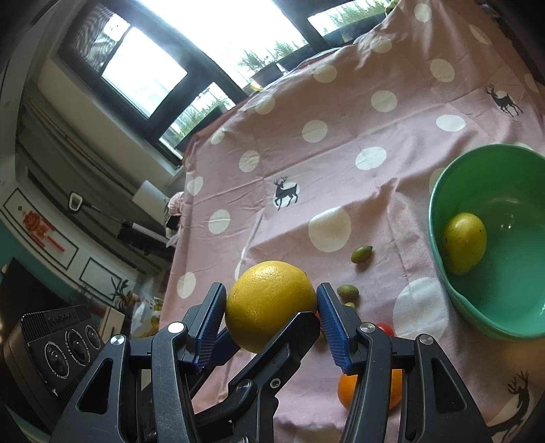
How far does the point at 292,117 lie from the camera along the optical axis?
50.6 centimetres

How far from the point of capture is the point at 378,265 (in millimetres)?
230

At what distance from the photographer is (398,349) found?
0.063m

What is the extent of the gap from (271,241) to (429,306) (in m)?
0.264

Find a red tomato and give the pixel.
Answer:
(386, 328)

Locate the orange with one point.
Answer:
(395, 387)

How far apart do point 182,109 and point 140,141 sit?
1.205 feet

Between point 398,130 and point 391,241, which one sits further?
point 398,130

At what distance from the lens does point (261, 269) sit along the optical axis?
0.113 meters

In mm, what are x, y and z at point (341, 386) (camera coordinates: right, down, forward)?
(62, 135, 142)

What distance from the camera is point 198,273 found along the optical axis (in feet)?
1.606

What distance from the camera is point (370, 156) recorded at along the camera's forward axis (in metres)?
0.354

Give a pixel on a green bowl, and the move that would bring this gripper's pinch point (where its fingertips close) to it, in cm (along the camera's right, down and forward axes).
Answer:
(443, 190), offset (17.4, -8.0, 2.8)

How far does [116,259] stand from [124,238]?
1175 mm

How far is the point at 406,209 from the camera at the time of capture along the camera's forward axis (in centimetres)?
21.6

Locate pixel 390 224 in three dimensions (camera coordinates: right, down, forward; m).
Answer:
(0.150, -0.011, 0.233)

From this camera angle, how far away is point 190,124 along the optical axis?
1.218 m

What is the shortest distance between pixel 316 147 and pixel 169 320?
1.833 ft

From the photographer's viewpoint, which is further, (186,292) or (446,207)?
(186,292)

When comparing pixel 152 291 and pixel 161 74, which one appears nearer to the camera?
pixel 161 74
